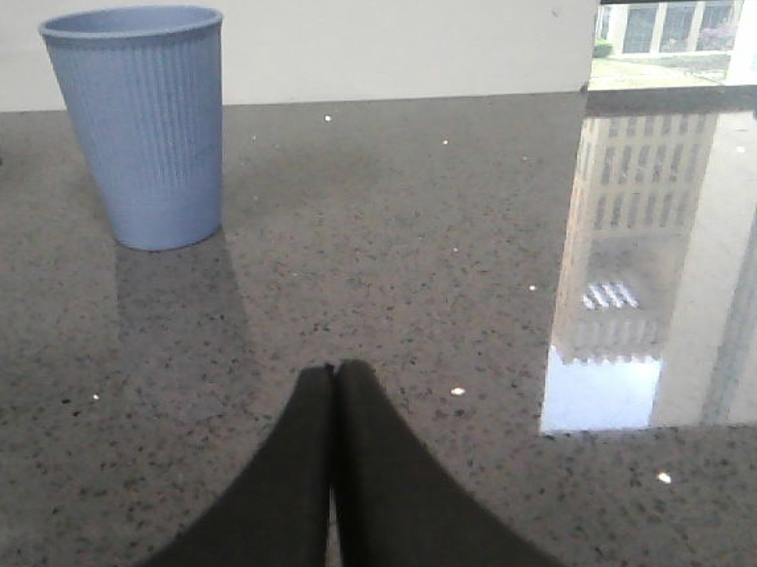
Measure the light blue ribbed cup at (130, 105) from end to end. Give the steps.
True size ≈ 12.1 cm
Edge pixels: (130, 7), (130, 246)
Size in pixels = 246 - 7 = 239 px
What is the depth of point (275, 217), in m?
0.357
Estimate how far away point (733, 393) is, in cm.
22.3
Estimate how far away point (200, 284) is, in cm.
29.4
